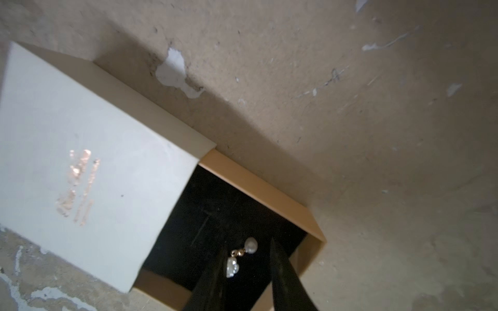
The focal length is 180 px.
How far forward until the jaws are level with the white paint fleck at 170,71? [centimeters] 5.4 cm
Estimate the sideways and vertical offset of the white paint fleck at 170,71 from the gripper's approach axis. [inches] 1.9 in left, 3.3 in up
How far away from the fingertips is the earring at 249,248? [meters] 0.011 m
